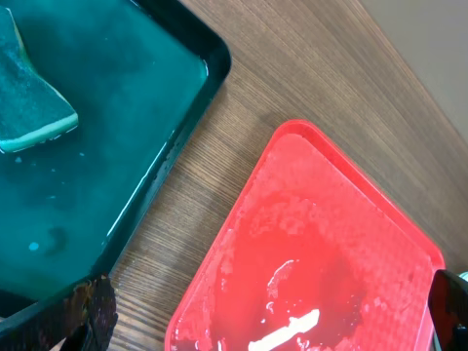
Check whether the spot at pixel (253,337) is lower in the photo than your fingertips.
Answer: Yes
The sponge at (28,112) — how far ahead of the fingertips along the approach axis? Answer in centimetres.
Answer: 14.4 cm
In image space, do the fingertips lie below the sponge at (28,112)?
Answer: Yes
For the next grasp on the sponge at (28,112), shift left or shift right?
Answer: Left
